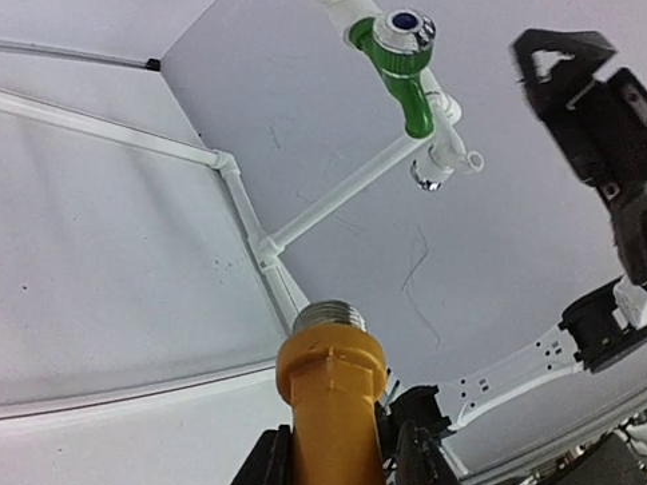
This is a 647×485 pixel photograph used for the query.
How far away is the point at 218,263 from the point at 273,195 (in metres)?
0.21

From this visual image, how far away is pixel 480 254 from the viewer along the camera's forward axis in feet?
2.29

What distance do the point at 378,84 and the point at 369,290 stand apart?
348mm

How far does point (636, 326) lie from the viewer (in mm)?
445

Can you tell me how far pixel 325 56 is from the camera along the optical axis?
729 mm

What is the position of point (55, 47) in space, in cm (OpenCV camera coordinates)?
(-44.9, -31.3, 61.7)

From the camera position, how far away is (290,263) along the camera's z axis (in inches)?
32.45

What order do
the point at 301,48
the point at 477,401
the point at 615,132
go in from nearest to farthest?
1. the point at 615,132
2. the point at 477,401
3. the point at 301,48

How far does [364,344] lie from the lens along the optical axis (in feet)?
0.35

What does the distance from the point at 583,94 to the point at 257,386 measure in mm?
503

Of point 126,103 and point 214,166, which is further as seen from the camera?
point 214,166

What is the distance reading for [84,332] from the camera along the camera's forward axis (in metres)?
0.42

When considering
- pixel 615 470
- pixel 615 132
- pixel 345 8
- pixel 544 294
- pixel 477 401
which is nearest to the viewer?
pixel 615 132

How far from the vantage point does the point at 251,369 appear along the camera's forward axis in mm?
585

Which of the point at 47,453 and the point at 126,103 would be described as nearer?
the point at 47,453

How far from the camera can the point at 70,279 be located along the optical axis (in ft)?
1.44

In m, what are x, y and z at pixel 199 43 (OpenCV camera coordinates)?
(-0.247, -0.386, 0.812)

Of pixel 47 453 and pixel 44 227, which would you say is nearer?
pixel 47 453

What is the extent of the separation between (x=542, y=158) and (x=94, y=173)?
645 millimetres

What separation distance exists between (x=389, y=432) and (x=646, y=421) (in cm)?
181.9

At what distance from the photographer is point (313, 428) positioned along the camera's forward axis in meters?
0.09

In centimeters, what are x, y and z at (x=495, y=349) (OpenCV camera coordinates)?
(28.7, 18.4, 71.8)

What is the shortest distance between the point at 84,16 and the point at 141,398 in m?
0.59
